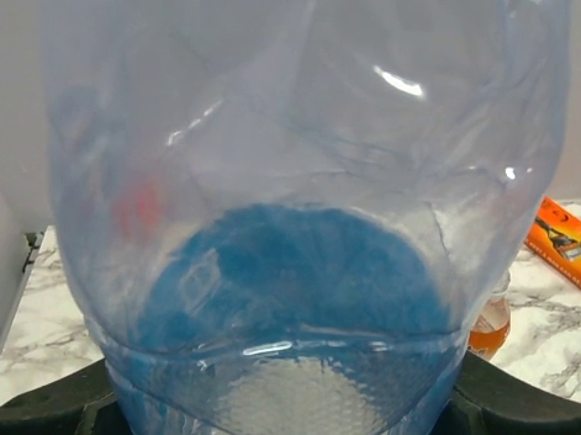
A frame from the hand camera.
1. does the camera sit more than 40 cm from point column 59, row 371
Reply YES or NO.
YES
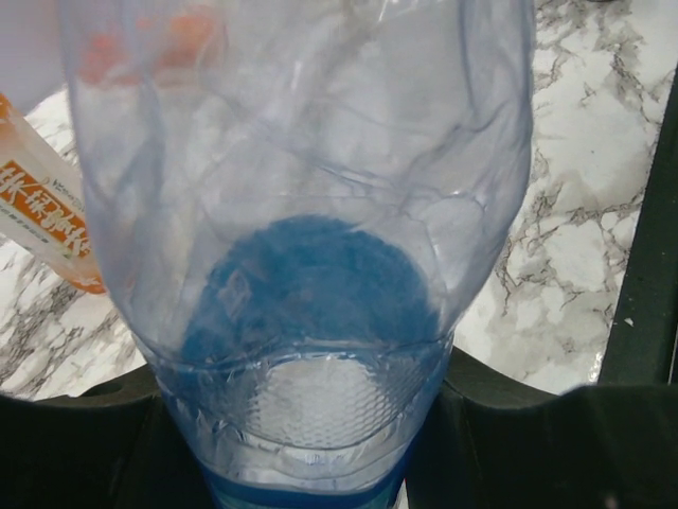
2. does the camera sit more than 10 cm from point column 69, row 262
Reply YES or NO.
YES
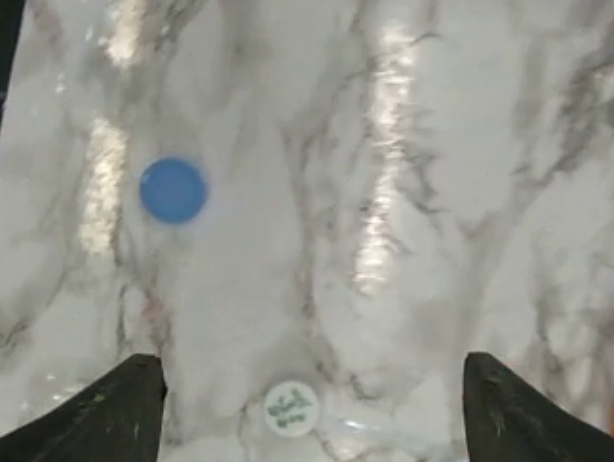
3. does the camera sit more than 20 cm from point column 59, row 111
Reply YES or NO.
YES
